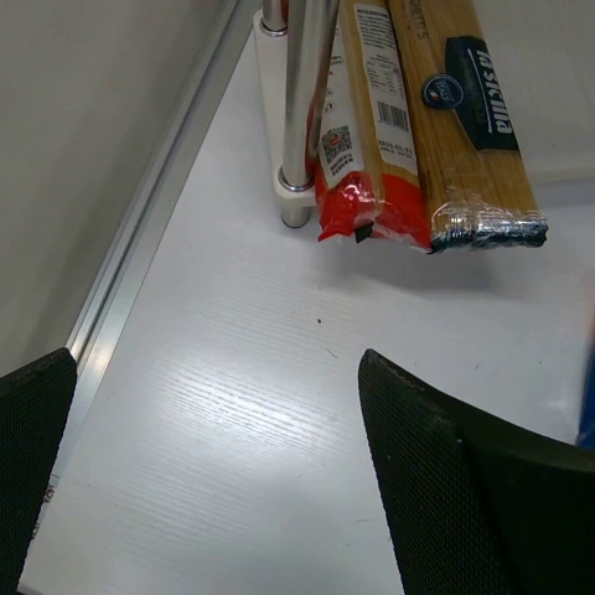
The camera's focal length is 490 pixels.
1. Is it true or false that the spaghetti pack at (462, 112) lies on the side of the metal shelf post at (301, 112) opposite the right?
false
2. After a left-right flip of the picture, where would the metal shelf post at (301, 112) sit relative to the spaghetti pack at (462, 112): right or left?
right
